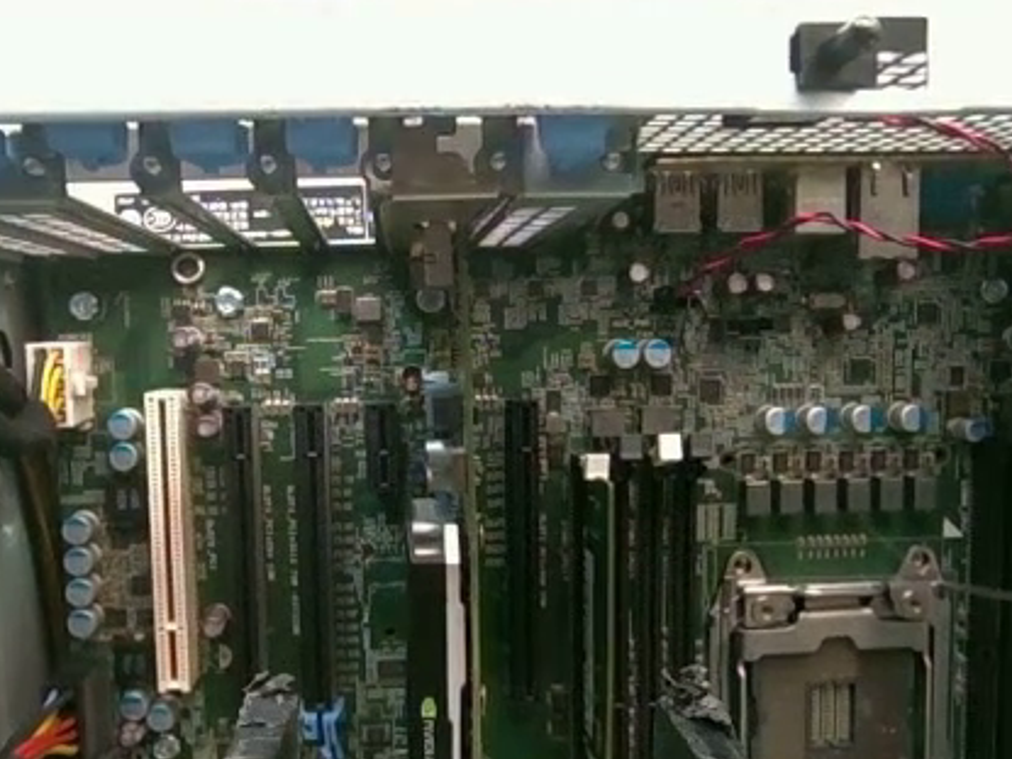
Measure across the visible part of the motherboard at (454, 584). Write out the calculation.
Physical size ≈ 27.1 cm
Opposite edges: (72, 619), (968, 539)
Size in the image = sqrt((968 - 72)^2 + (619 - 539)^2) = 900 px
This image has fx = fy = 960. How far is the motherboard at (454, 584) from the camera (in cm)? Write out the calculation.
Distance = focal length * physical size / size in the image = 960 * 27.1 / 900 = 28.9 cm
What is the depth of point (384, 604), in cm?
28.8
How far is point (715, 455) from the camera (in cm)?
28.8
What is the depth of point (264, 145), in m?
0.168
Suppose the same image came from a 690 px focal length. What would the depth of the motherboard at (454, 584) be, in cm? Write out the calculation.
Distance = focal length * physical size / size in the image = 690 * 27.1 / 900 = 20.8 cm
